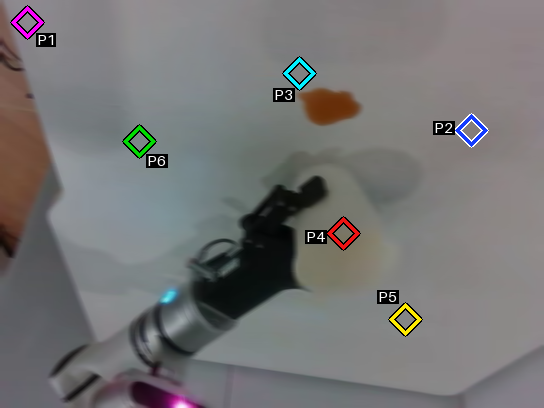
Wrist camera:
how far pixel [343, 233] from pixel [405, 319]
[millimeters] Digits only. 327
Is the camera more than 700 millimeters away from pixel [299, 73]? nope
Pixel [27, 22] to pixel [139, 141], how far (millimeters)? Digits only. 116
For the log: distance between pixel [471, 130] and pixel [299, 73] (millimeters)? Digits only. 128
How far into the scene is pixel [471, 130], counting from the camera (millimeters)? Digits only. 364
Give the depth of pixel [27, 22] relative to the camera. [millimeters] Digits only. 326
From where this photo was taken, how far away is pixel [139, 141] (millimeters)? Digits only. 411
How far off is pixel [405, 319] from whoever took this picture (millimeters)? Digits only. 642
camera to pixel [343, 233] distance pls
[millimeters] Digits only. 361
